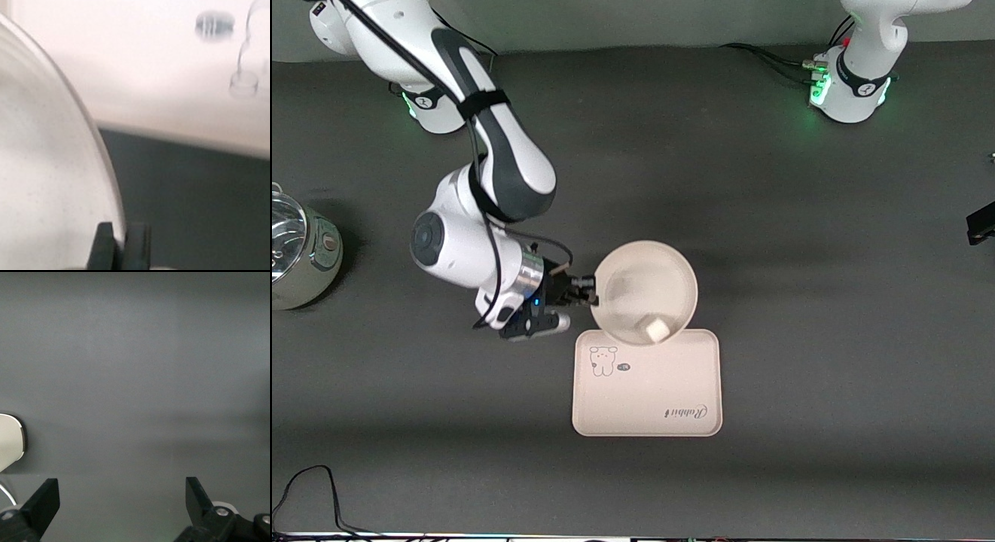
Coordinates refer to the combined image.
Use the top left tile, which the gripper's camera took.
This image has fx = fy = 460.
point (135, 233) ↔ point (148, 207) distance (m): 0.21
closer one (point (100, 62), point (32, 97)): point (32, 97)
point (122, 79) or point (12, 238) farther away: point (122, 79)
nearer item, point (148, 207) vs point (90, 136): point (90, 136)
